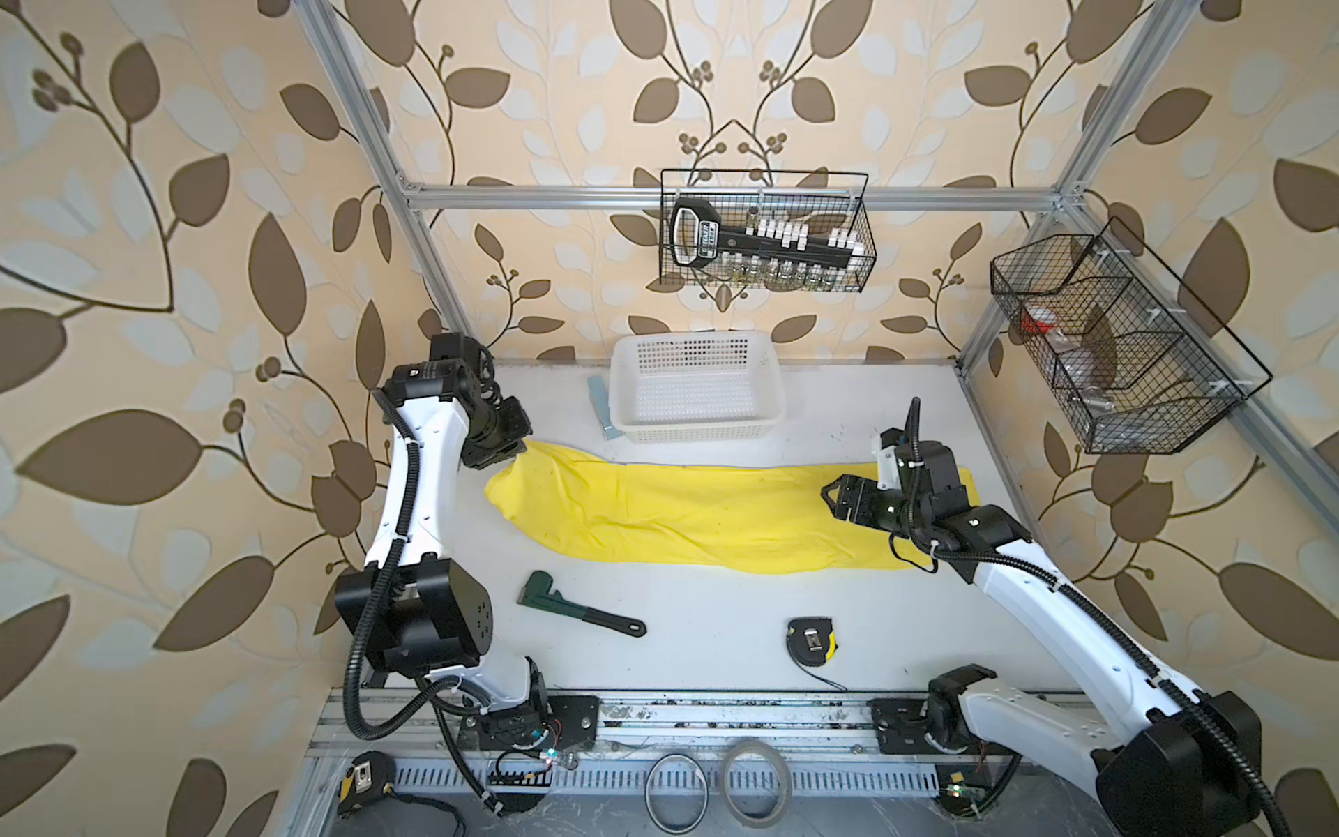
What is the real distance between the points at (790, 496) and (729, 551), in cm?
17.2
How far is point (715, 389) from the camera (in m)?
1.18
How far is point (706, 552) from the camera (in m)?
0.90
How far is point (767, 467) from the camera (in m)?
1.04
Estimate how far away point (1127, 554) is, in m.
0.81
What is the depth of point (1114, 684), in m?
0.43
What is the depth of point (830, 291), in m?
0.91
